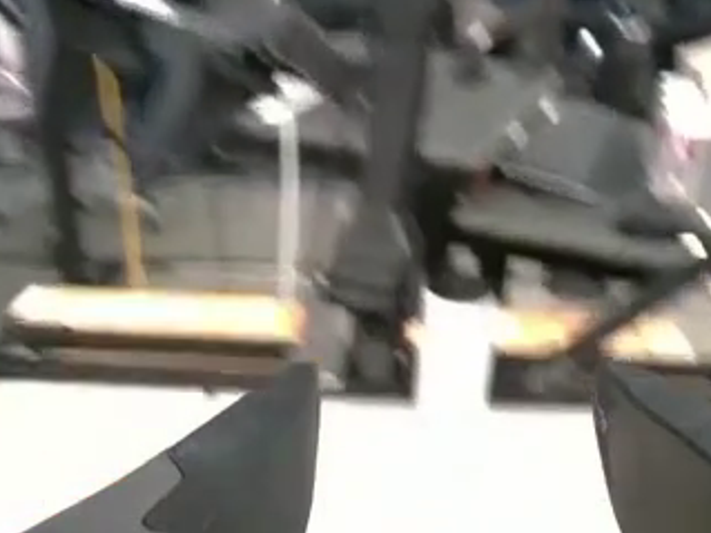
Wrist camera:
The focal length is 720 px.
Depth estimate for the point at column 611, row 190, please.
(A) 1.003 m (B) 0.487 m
A
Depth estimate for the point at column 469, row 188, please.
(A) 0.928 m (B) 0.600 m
A
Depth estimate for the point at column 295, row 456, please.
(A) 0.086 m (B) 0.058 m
A
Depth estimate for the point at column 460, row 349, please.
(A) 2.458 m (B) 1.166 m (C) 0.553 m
C
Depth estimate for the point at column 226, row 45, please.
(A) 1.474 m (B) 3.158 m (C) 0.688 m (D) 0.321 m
D
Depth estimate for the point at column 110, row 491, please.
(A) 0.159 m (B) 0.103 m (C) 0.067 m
C
